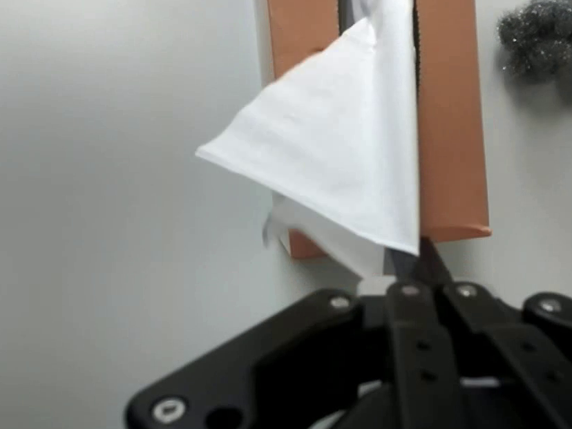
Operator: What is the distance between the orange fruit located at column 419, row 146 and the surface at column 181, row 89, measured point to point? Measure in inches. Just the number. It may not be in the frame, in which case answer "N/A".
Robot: N/A
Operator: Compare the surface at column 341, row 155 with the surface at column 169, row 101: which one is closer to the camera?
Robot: surface at column 341, row 155
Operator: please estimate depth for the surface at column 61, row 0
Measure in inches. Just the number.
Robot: 14.7
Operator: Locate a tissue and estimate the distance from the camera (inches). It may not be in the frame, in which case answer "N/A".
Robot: column 345, row 135, 6.9 inches
